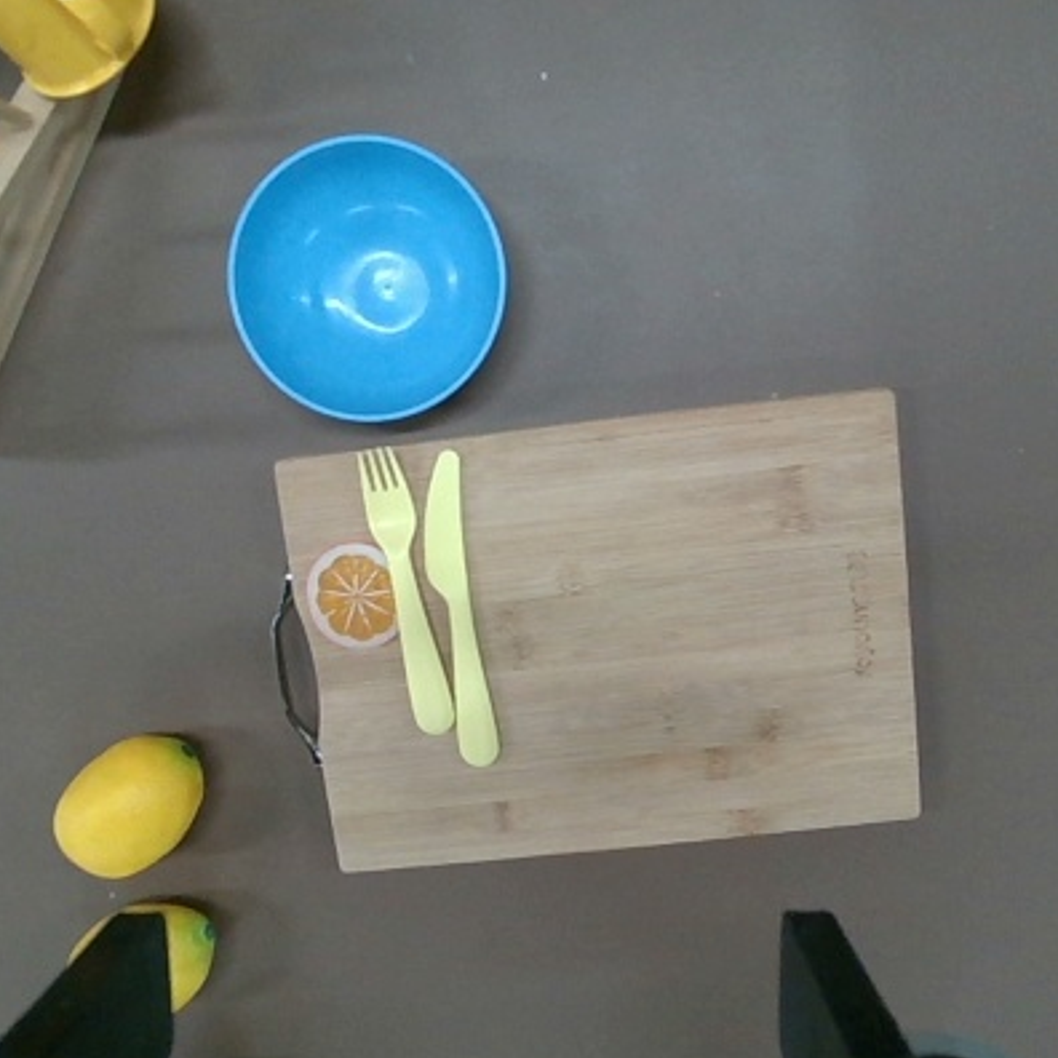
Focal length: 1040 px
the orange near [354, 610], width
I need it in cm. 4.5 cm.
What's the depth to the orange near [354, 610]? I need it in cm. 55.7 cm.
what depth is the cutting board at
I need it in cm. 55.1 cm.
